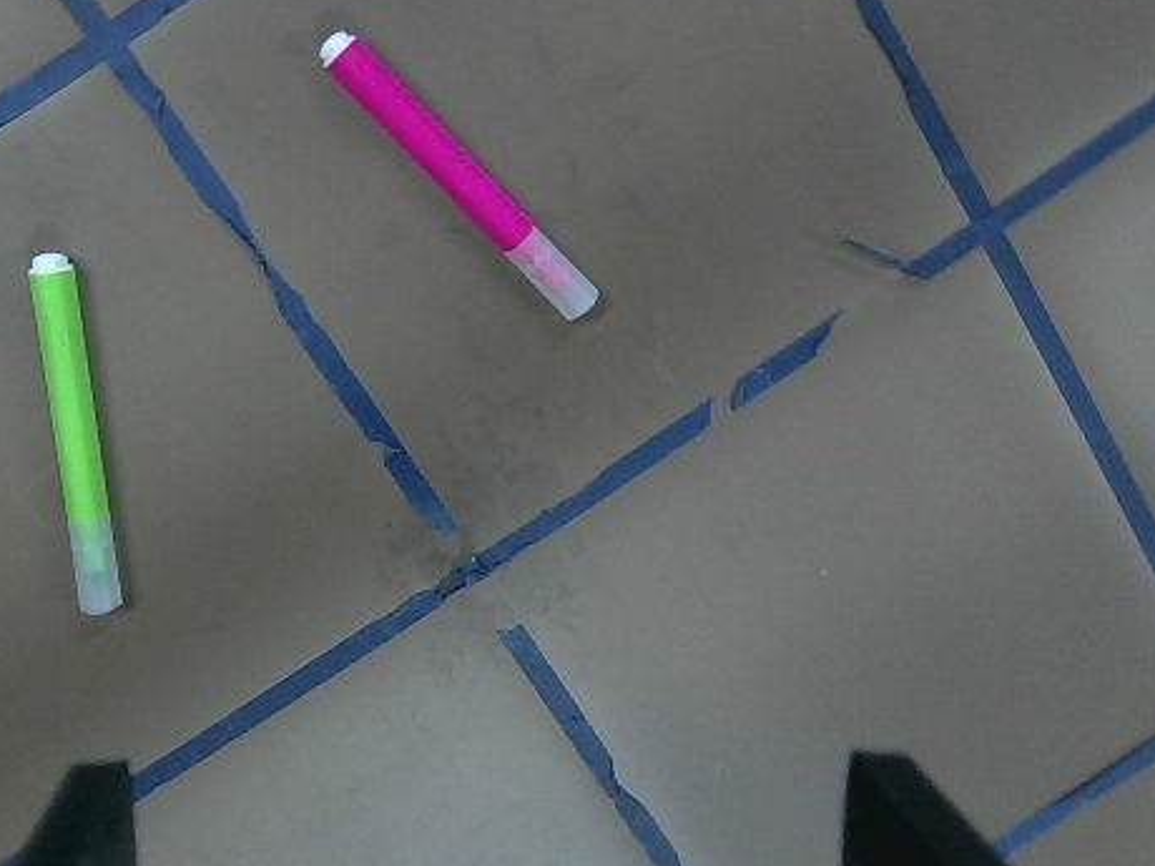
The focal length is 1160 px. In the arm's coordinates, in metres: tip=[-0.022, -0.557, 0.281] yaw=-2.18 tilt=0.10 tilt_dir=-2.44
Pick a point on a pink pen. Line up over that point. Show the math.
Pink pen: pixel (350, 58)
Going straight down, the gripper lands at: (356, 434)
Error right in the picture ≈ 0.000 m
Error up in the picture ≈ 0.136 m
Picture right, in the arm's axes = (cos(yaw), sin(yaw)) = (cos(-2.18), sin(-2.18)) = (-0.572, -0.820)
Picture up, in the arm's axes = (-sin(yaw), cos(yaw)) = (0.820, -0.572)
Move = error right * picture right + error up * picture up = 0.000 * (-0.572, -0.820) + 0.136 * (0.820, -0.572) = (0.112, -0.078) m
Target = tip + move = (-0.022, -0.557) + (0.112, -0.078) = (0.090, -0.635) m
Distance to move = sqrt(0.112^2 + (-0.078)^2) = 0.136 m
Lined up already (within 0.02 m)? 0.136 >= 0.02, so no
